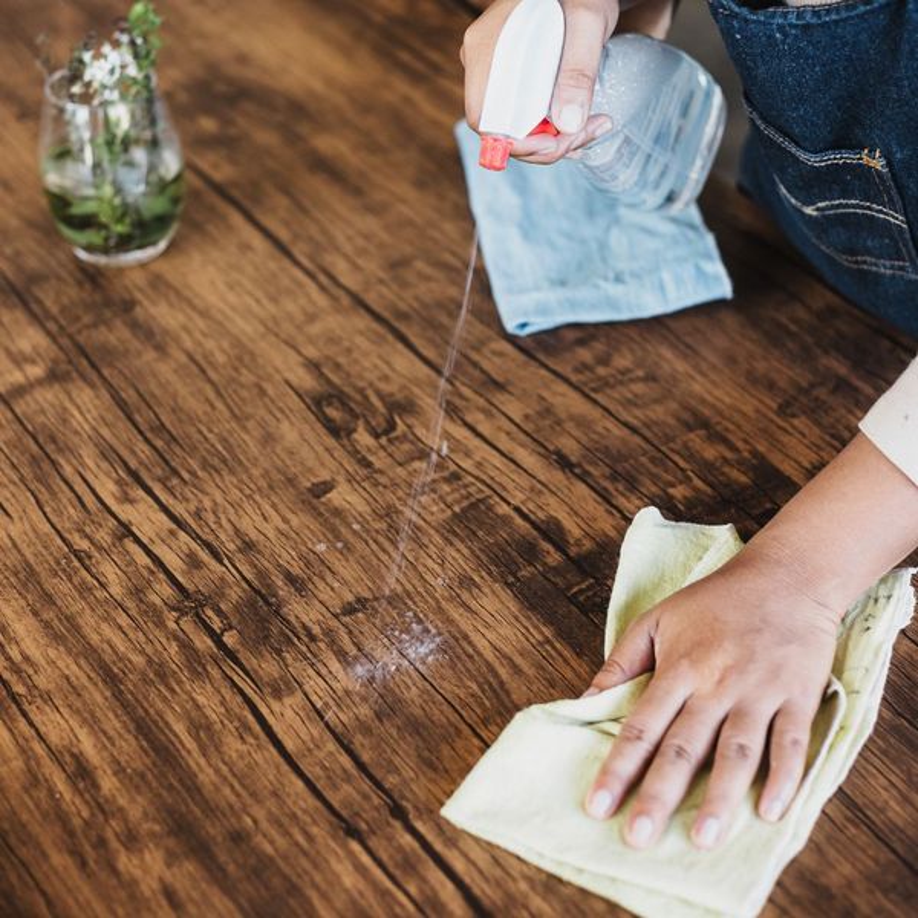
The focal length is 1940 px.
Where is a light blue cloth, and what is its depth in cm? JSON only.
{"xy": [582, 247], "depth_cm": 120.7}
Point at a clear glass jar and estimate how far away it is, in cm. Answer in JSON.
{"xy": [110, 175], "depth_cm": 111.9}
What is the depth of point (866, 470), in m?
0.95
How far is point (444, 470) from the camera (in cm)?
104.5
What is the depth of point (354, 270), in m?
1.18
